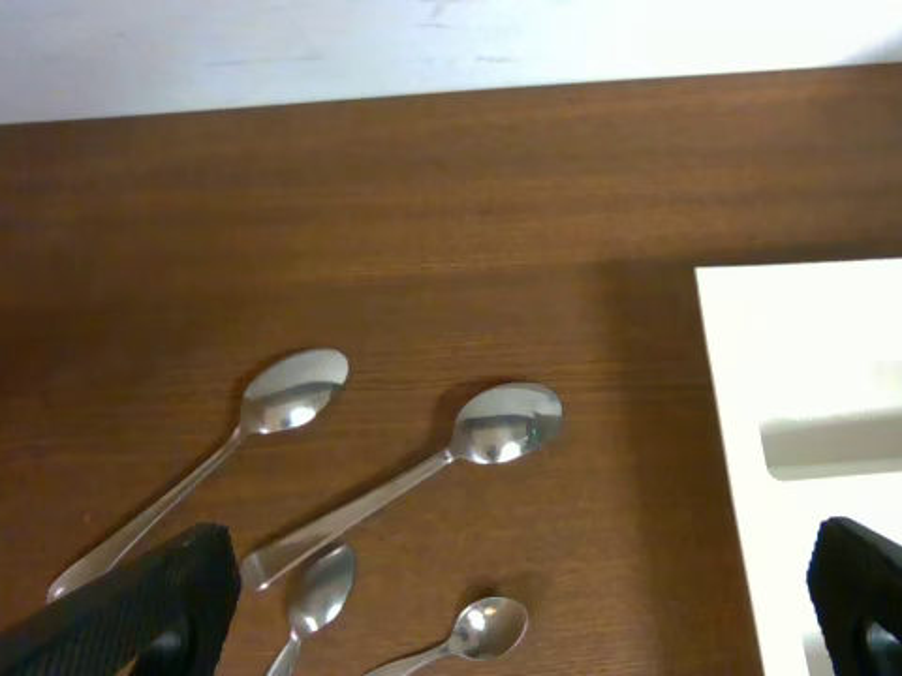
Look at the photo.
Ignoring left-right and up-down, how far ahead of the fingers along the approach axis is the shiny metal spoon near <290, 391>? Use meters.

Looks like 0.223 m.

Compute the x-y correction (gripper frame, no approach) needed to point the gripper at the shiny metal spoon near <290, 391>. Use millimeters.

It's 133 mm left and 104 mm down.

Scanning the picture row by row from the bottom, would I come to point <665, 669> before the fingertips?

Yes.

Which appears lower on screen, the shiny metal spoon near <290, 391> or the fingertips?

In the picture, the fingertips appear lower than the shiny metal spoon near <290, 391>.

